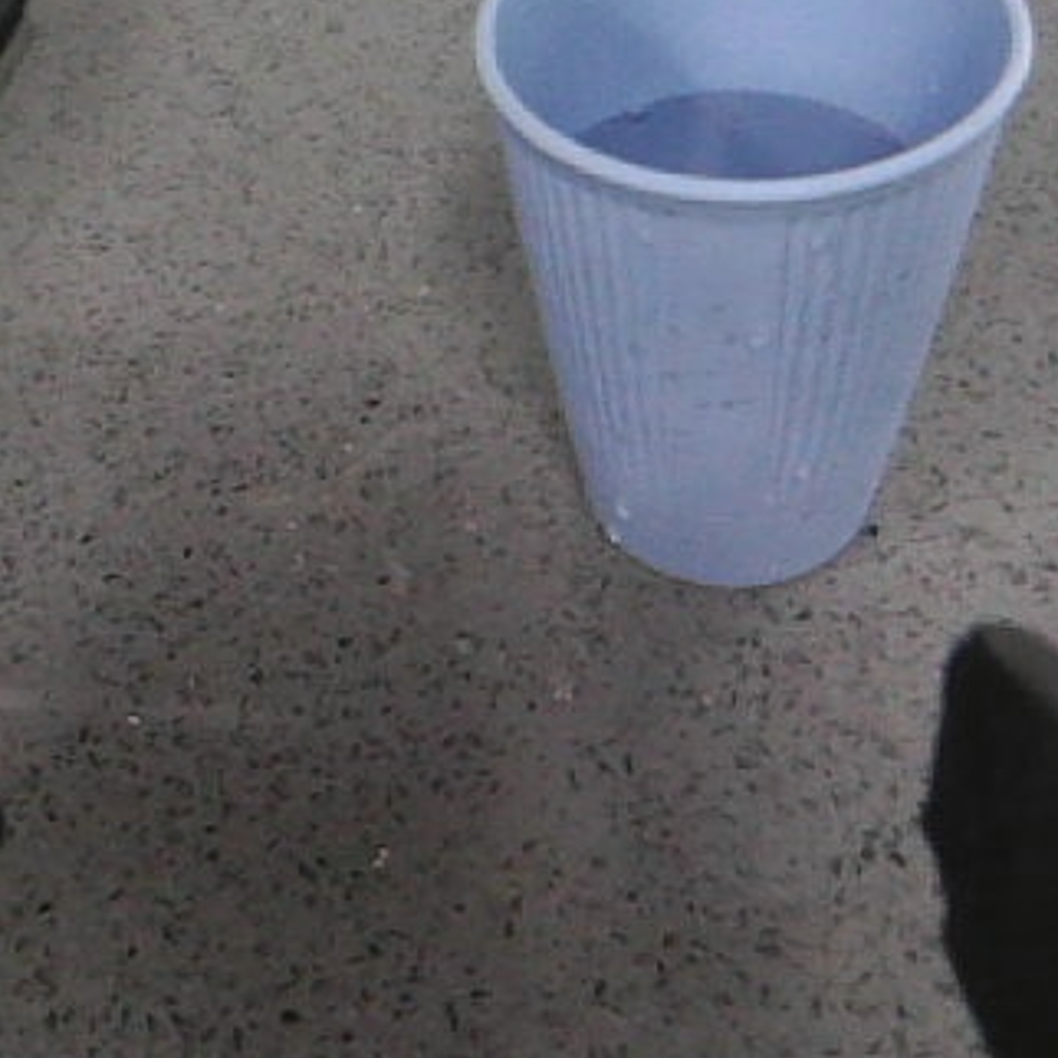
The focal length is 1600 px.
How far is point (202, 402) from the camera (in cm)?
34.3
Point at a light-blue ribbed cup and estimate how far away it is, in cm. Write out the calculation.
Location: (744, 300)
Endpoints: (505, 139), (944, 296)
Size in pixels = √((944 - 505)² + (296 - 139)²) = 466 px
Actual size ≈ 7.2 cm
Distance = focal length × actual size / size in pixels = 1600 × 7.2 / 466 = 24.7 cm
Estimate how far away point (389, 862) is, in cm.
26.4
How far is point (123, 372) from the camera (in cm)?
35.1
